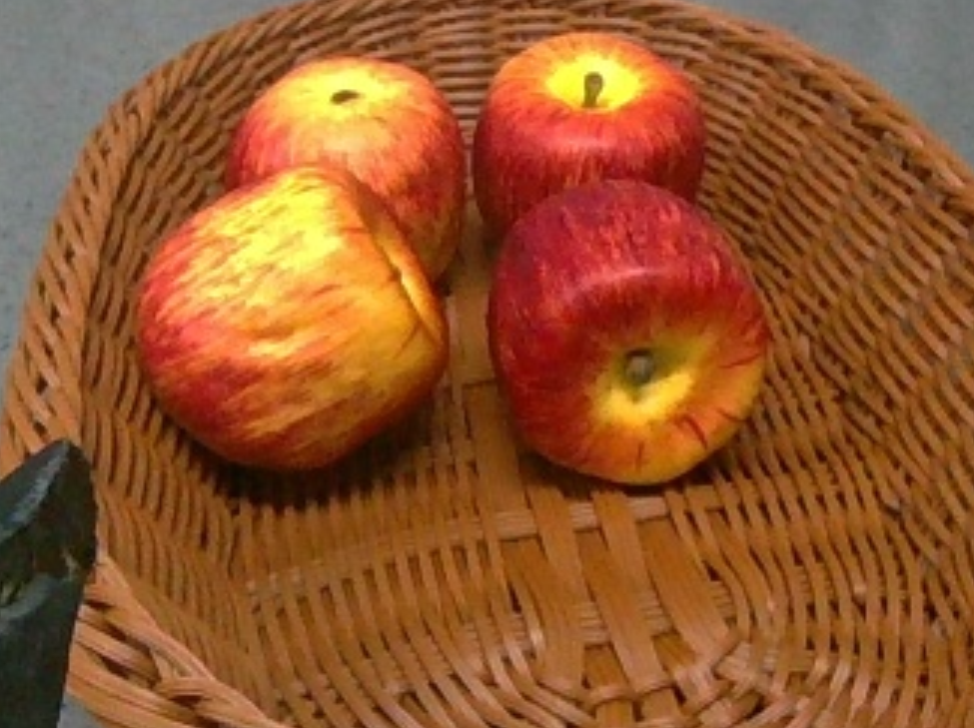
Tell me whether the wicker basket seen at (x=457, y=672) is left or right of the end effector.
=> Left.
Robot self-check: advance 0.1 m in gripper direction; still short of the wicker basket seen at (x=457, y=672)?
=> Nope.
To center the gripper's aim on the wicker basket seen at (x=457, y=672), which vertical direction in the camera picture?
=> Down.
